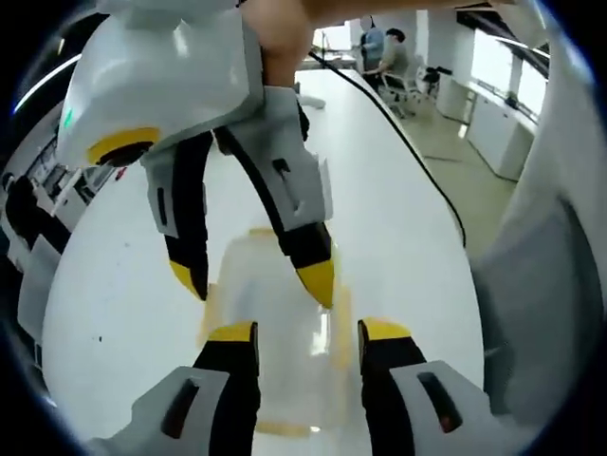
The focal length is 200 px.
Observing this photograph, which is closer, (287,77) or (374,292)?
(287,77)

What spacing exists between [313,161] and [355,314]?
0.585 feet

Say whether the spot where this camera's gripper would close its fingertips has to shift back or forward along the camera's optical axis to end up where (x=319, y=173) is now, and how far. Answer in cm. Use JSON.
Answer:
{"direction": "back", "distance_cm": 3.4}

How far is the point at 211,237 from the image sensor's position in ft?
0.947

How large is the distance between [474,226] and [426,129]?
1.640 meters

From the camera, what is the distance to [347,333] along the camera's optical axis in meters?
0.192

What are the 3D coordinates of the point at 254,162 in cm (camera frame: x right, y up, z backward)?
(-2.4, 2.9, -8.5)

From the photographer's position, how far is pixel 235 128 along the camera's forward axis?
3.01 inches

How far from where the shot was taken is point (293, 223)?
9.8cm

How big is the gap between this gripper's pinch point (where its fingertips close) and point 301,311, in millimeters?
98

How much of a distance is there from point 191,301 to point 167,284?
0.193 feet

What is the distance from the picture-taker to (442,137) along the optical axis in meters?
2.032

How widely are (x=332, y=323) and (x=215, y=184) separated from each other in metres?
0.333

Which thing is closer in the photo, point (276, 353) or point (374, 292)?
point (276, 353)

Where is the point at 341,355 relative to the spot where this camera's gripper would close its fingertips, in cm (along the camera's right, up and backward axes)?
(3.7, -8.2, -5.4)

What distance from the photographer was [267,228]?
0.946ft

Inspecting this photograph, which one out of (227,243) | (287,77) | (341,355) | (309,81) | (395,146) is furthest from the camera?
(309,81)

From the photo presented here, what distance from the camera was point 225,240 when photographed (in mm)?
283

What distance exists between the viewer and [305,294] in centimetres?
22.5

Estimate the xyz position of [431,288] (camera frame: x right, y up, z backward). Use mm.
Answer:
(153, -74, -211)

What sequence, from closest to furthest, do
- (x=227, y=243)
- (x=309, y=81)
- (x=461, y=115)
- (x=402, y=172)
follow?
(x=227, y=243) → (x=402, y=172) → (x=309, y=81) → (x=461, y=115)

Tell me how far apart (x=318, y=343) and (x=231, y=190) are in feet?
0.970

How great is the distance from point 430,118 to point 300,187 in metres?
3.496

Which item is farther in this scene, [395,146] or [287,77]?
[395,146]

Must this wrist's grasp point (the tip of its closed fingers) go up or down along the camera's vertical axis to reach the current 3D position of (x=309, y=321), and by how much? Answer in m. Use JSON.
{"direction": "down", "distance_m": 0.051}

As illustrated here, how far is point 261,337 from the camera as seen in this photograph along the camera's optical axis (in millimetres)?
196

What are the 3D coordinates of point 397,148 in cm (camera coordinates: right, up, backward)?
(20.3, 18.2, -40.1)
